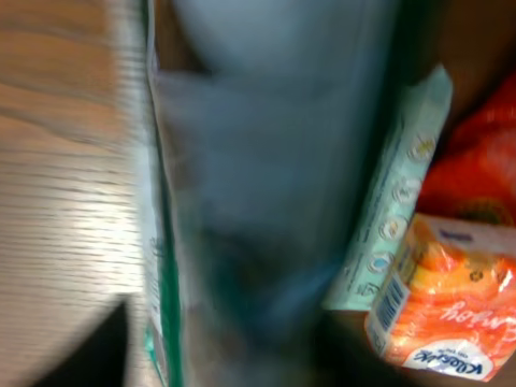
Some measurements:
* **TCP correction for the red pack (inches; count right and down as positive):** 4.9, -0.5
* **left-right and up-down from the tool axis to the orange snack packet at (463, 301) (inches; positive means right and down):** 4.2, 1.3
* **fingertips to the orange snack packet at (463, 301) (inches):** 4.7
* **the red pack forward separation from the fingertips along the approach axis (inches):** 2.7
